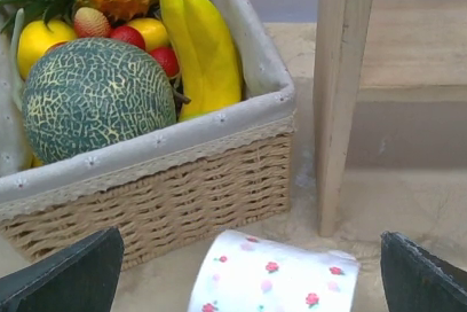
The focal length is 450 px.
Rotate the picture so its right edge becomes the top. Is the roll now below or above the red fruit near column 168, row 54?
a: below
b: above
b
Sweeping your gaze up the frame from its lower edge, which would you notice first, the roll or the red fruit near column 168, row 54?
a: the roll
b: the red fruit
a
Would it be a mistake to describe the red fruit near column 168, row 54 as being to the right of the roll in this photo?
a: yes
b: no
a
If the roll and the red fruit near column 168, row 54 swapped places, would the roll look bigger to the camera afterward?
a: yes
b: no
b
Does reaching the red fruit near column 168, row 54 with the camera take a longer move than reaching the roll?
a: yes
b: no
a
